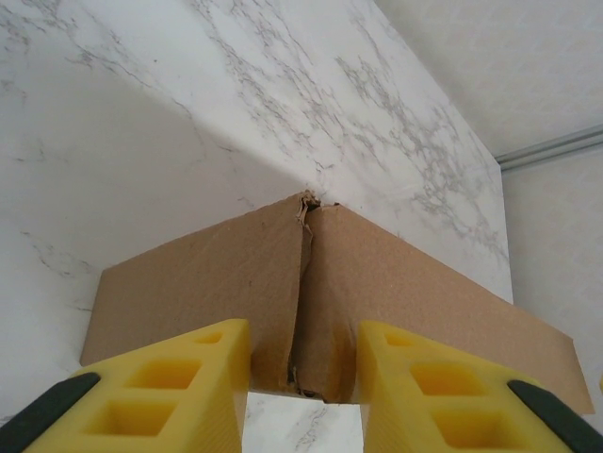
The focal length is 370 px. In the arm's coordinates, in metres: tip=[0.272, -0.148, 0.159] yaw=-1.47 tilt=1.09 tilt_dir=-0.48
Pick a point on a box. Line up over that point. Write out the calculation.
Box: at (252, 268)
Going straight down, the gripper lands at: (304, 340)
Gap right in the picture ≈ -0.006 m
Gap up in the picture ≈ 0.020 m
Picture right, in the arm's axes = (cos(yaw), sin(yaw)) = (cos(-1.47), sin(-1.47)) = (0.101, -0.995)
Picture up, in the arm's axes = (-sin(yaw), cos(yaw)) = (0.995, 0.101)
Move = gap right · picture right + gap up · picture up = -0.006 · (0.101, -0.995) + 0.020 · (0.995, 0.101) = (0.019, 0.008) m
Goal = tip + move = (0.272, -0.148) + (0.019, 0.008) = (0.291, -0.140) m
Distance to move = √(0.019² + 0.008²) = 0.021 m
Already lined up (within 0.02 m)? 0.021 ≥ 0.02, so no
